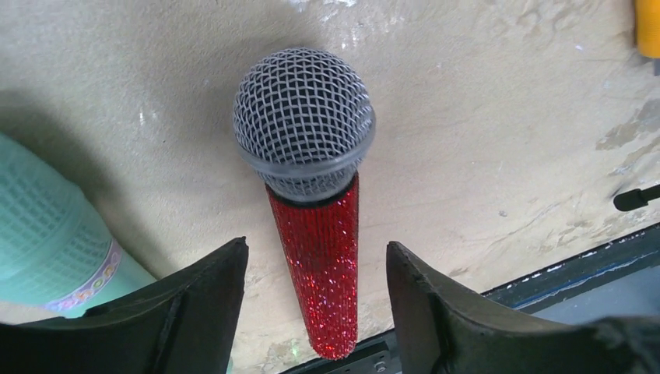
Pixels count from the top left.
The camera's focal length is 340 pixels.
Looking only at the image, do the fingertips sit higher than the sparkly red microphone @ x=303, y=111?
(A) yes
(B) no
(B) no
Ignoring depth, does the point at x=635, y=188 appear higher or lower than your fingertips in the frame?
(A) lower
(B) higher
(B) higher
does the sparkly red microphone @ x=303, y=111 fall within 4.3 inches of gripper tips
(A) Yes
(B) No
(A) Yes
